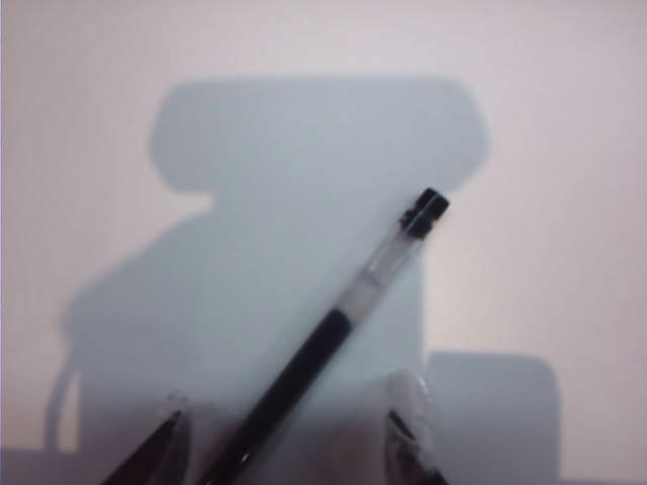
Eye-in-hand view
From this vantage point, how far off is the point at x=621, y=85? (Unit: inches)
It's 4.4 in away.
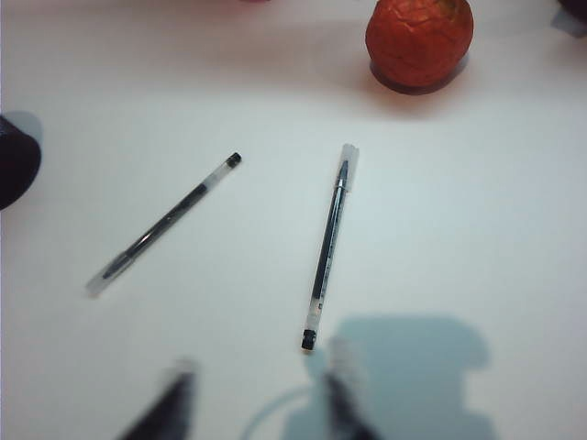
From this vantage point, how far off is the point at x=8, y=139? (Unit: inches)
It's 14.1 in away.
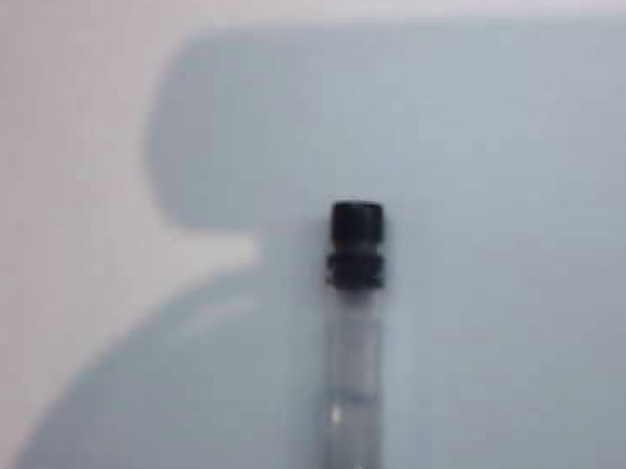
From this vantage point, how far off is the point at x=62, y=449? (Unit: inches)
It's 4.5 in away.
